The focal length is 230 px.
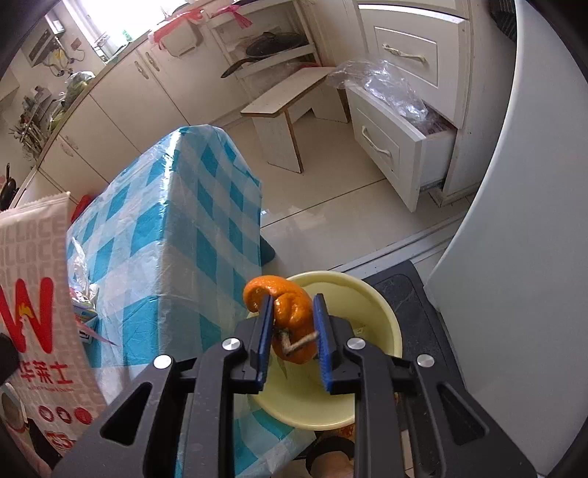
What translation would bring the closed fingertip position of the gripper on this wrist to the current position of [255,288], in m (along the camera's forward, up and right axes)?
(0.001, 0.012, -0.024)

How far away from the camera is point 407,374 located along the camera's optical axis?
65 millimetres

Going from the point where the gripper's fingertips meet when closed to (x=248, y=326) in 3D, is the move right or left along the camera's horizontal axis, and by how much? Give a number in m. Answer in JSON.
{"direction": "left", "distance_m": 0.021}

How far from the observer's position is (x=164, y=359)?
0.07 metres

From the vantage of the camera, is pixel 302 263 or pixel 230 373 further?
pixel 302 263

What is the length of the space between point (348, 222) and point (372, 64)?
438 mm

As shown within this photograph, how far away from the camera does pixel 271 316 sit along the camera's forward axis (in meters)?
0.10

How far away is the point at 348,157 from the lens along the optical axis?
0.74 m

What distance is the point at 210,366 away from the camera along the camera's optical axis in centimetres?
6.4

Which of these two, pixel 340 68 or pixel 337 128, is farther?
pixel 337 128

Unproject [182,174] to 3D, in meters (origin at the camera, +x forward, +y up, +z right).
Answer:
(0.267, 0.098, -0.151)

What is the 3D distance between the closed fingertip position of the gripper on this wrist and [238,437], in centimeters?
17.2

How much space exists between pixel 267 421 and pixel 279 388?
0.08 meters

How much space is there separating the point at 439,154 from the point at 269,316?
0.47 m

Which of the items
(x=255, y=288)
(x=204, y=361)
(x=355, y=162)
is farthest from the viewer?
(x=355, y=162)

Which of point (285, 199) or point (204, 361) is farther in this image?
point (285, 199)

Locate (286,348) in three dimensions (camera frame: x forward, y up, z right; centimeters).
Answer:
(10.6, -5.1, -0.4)

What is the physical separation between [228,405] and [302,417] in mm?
254

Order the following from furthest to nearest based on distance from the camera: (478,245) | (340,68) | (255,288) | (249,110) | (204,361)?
1. (249,110)
2. (340,68)
3. (478,245)
4. (255,288)
5. (204,361)

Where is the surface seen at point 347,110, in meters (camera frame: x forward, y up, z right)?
(0.793, 0.560, 0.219)

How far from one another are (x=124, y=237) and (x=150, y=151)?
189mm

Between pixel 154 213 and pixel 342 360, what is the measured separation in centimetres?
23.0

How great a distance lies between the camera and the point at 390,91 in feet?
1.17

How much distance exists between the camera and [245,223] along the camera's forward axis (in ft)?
1.58

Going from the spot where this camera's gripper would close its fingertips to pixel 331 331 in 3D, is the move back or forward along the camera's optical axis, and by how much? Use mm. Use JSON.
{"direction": "back", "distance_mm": 43}

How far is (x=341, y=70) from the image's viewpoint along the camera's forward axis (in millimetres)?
416

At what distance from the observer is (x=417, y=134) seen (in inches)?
12.60
